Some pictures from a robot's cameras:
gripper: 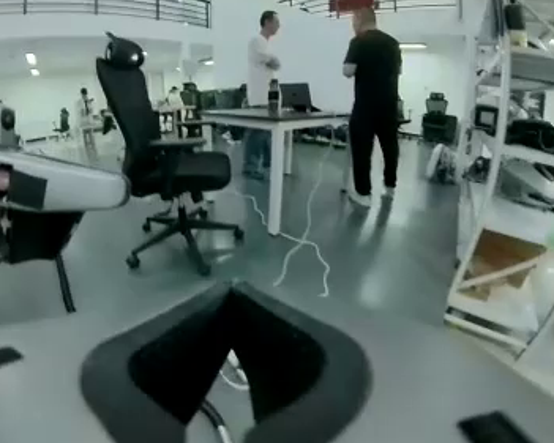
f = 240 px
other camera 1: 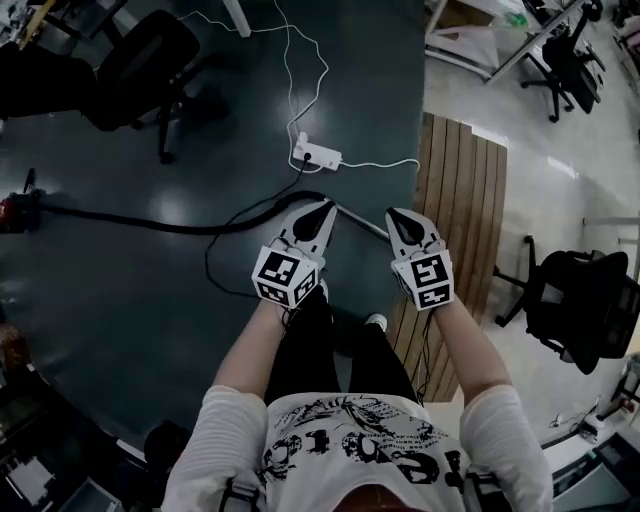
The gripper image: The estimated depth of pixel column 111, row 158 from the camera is 3.15 meters.
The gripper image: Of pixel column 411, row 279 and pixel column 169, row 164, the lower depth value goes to pixel column 169, row 164.
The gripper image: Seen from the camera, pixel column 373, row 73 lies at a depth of 1.58 meters.
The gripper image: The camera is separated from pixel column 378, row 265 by 1.38 meters.
